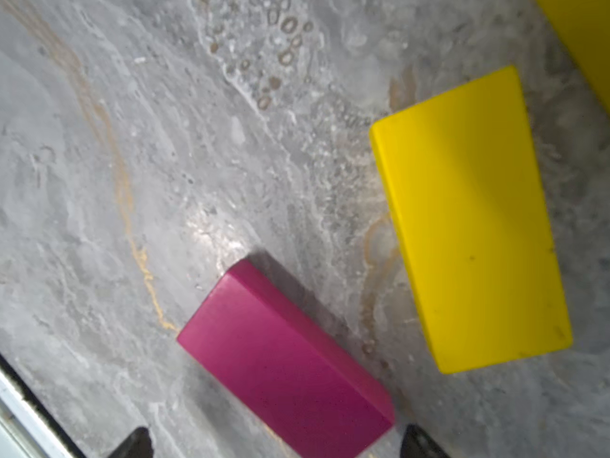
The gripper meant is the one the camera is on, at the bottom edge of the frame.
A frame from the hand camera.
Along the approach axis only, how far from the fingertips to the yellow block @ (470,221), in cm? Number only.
0.8

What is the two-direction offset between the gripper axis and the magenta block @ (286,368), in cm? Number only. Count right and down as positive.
[0.1, -2.3]

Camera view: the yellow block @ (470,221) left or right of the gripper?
right

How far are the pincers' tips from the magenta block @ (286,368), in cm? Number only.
2.4

